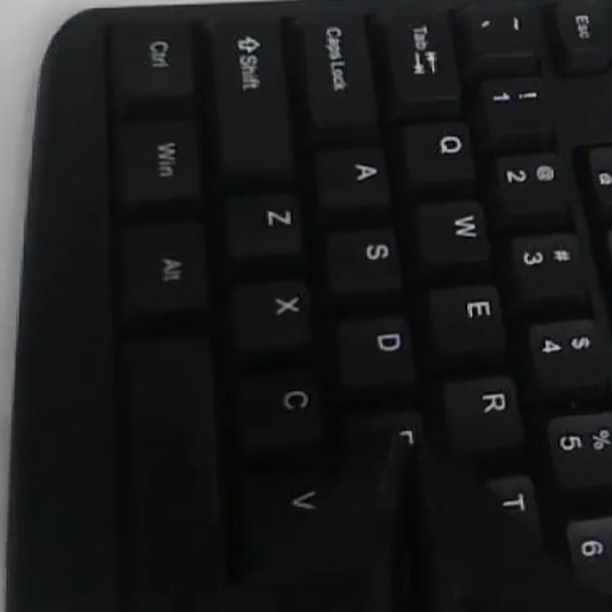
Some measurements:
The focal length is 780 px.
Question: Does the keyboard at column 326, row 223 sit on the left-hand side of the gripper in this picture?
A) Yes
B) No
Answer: A) Yes

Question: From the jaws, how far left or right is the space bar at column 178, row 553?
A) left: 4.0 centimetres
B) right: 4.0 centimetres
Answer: A) left: 4.0 centimetres

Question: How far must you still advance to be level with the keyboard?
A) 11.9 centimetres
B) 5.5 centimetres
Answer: B) 5.5 centimetres

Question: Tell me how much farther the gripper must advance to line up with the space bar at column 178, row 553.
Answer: 1.3 centimetres

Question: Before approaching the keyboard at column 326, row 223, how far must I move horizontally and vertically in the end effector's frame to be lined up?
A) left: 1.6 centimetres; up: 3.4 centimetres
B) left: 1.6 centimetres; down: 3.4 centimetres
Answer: A) left: 1.6 centimetres; up: 3.4 centimetres

